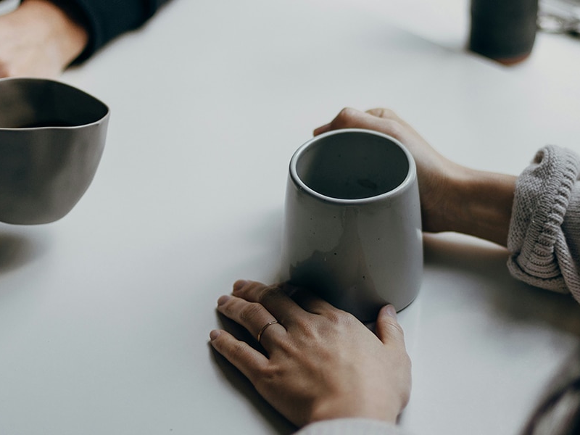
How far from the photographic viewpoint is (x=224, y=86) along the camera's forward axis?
2.51 feet

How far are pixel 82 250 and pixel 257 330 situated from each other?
181 mm

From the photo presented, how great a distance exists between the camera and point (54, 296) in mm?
504

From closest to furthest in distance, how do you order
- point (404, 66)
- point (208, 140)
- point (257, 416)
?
point (257, 416)
point (208, 140)
point (404, 66)

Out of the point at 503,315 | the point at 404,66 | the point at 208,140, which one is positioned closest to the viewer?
the point at 503,315

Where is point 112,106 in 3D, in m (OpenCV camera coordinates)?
(-0.20, -0.12, 0.72)

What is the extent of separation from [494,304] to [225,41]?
1.69 ft

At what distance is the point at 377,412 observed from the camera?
40 cm

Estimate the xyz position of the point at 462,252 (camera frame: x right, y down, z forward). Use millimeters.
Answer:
(147, 30, 562)

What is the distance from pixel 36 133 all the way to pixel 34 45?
1.11 ft

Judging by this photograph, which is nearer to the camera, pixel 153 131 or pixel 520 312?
pixel 520 312

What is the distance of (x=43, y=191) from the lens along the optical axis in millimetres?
497

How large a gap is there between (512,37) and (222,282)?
1.80ft

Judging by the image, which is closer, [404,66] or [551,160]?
[551,160]

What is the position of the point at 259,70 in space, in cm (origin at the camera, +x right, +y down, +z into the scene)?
(-4, -18, 80)

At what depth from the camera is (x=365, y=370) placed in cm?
42

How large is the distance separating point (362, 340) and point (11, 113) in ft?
1.14

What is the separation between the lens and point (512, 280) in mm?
534

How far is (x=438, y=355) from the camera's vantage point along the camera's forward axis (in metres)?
0.47

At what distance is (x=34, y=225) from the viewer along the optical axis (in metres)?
0.56

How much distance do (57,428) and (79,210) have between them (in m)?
0.23

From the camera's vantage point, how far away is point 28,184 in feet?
1.60
